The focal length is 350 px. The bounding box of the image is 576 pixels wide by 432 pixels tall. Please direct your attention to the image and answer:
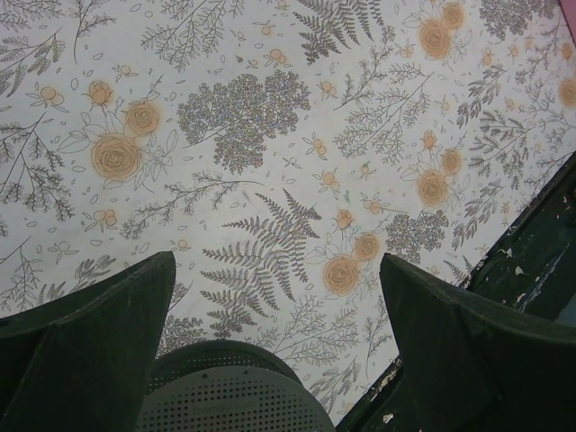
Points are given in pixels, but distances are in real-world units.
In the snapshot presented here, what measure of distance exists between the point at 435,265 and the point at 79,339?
38.6cm

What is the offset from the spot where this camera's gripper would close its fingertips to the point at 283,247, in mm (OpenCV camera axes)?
(3, 9, 193)

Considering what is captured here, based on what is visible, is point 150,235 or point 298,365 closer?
point 150,235

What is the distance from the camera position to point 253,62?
337 mm

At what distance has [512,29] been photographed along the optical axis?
43.6 centimetres

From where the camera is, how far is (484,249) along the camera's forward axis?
41.7 centimetres

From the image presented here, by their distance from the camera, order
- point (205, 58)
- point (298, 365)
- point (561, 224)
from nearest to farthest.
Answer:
point (205, 58)
point (298, 365)
point (561, 224)

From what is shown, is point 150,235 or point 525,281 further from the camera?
point 525,281

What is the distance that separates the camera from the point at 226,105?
0.328m

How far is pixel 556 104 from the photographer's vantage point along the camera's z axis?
0.457 metres

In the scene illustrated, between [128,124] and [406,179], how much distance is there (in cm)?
28.4

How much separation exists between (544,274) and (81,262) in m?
0.530

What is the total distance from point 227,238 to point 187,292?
60 millimetres

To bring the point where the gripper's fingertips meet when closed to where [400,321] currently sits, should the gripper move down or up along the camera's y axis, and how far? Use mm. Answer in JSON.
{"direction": "down", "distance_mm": 19}

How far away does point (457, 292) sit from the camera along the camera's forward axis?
101mm

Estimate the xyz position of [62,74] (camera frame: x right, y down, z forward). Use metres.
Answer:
(-0.181, -0.120, 0.289)

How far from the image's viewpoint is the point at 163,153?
0.311 m

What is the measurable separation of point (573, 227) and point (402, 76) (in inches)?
12.48

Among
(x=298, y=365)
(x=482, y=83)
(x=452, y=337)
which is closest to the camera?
(x=452, y=337)

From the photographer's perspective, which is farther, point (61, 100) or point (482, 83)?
point (482, 83)

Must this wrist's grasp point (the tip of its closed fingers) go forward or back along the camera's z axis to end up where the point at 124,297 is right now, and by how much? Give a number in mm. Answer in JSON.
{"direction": "back", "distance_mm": 48}

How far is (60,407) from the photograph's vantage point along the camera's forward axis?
0.073m

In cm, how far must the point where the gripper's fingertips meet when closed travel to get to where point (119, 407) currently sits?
7.6

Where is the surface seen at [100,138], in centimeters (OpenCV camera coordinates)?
(-15.3, -6.9, 29.7)

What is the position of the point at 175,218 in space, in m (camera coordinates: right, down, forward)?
(-0.094, -0.001, 0.314)

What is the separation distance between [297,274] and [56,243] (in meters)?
0.212

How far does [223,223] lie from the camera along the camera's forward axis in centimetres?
32.6
